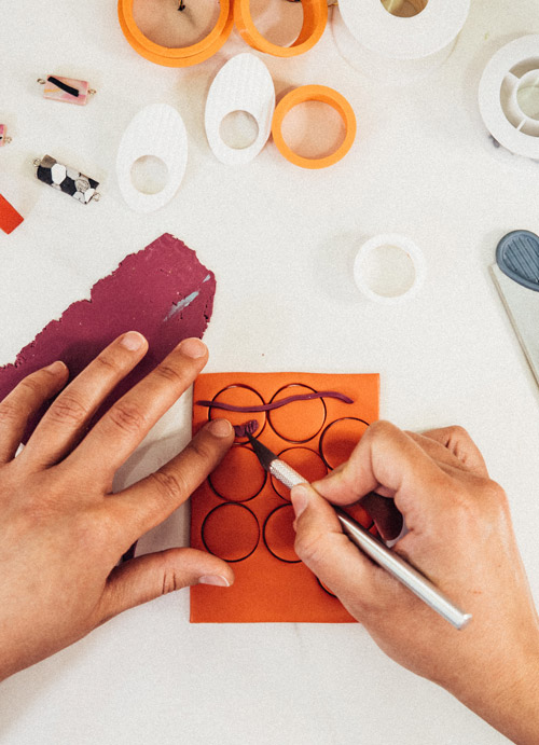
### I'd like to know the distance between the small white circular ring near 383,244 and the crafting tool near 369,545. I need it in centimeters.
18 cm

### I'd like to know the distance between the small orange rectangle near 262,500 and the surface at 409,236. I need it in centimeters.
18 cm

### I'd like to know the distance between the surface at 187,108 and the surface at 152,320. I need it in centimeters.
13 cm

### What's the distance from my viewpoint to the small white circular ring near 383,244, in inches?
19 in

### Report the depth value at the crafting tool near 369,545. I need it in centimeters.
39 cm

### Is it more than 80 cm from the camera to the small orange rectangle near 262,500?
nope

